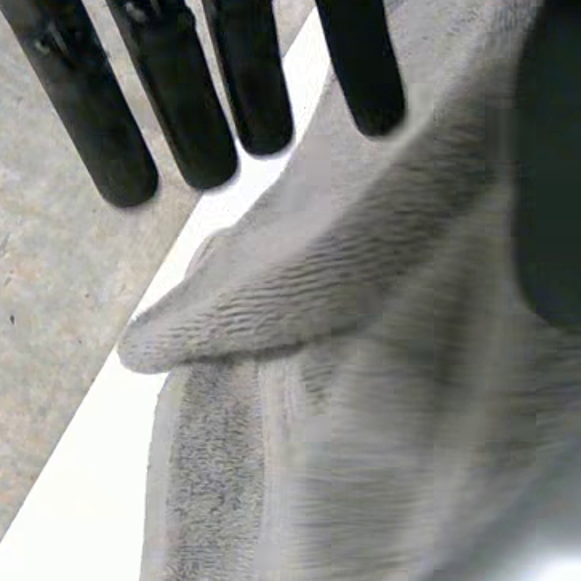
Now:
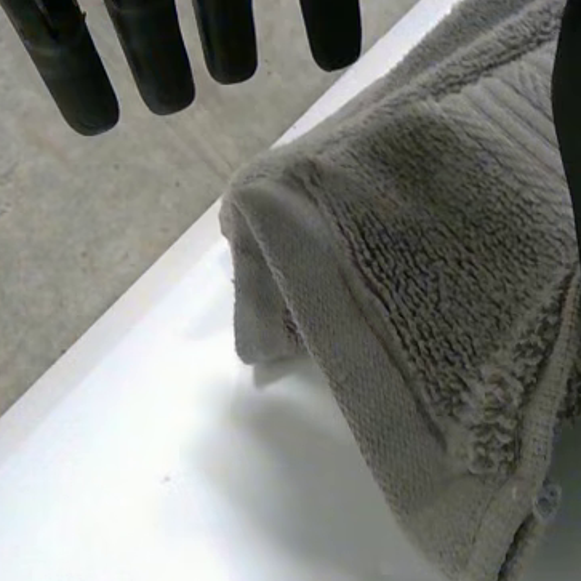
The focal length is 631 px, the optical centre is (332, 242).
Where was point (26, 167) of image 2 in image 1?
[16, 235]
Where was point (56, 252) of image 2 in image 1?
[64, 299]
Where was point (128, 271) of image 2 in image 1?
[130, 298]
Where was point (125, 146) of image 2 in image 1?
[97, 191]
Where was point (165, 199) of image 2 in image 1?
[145, 227]
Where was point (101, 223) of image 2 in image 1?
[95, 264]
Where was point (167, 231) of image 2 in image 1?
[154, 255]
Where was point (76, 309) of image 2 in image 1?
[94, 342]
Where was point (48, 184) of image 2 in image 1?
[40, 244]
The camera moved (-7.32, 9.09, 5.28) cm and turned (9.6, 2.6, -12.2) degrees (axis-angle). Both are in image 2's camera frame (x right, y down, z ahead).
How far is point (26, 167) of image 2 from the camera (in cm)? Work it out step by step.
In image 1: (16, 235)
Lens distortion: small
Corrected for the turn = (16, 235) rotated by (-9.6, -2.6, 12.2) degrees = (-24, 270)
Parallax in y = 270 − 167 = 103 px
Pixels from centre = 270 − 242 = 28 px
Depth = (focal length × move down − pixels from centre × move ahead) ÷ parallax = (631 × 9.09 − 28 × 5.28) ÷ 103 = (5735.79 − 147.84) ÷ 103 = 5587.95 ÷ 103 = 54.3 cm
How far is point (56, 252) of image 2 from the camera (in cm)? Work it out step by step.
In image 1: (64, 299)
Lens distortion: small
Corrected for the turn = (64, 299) rotated by (-9.6, -2.6, 12.2) degrees = (5, 345)
Parallax in y = 345 − 252 = 93 px
Pixels from centre = 345 − 242 = 103 px
Depth = (focal length × move down − pixels from centre × move ahead) ÷ parallax = (631 × 9.09 − 103 × 5.28) ÷ 93 = (5735.79 − 543.84) ÷ 93 = 5191.95 ÷ 93 = 55.8 cm
